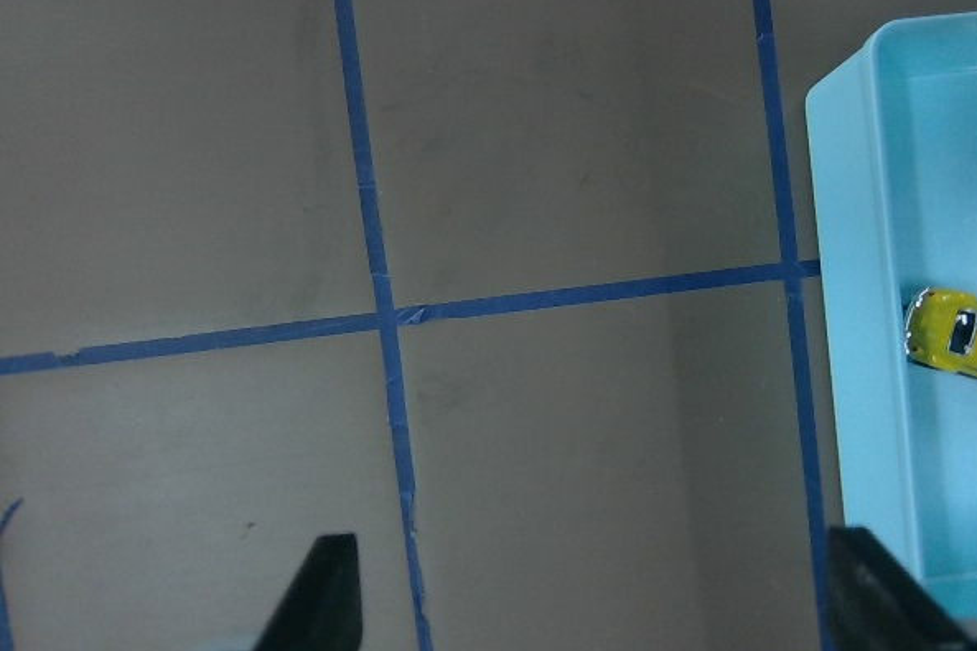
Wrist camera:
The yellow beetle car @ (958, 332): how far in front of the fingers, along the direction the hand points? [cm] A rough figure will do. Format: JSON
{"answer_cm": 26}
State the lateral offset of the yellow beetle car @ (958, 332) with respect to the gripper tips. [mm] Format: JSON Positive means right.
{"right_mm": 220}
